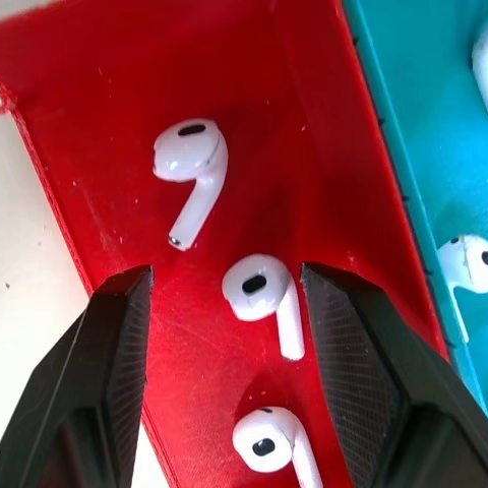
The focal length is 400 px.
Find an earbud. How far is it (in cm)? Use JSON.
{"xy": [191, 147], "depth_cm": 9.7}
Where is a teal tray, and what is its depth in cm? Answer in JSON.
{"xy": [468, 175], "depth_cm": 11.6}
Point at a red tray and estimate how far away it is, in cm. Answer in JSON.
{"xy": [95, 75], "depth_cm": 10.7}
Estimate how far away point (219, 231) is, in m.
0.12
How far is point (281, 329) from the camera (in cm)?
11.4
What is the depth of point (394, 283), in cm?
9.5
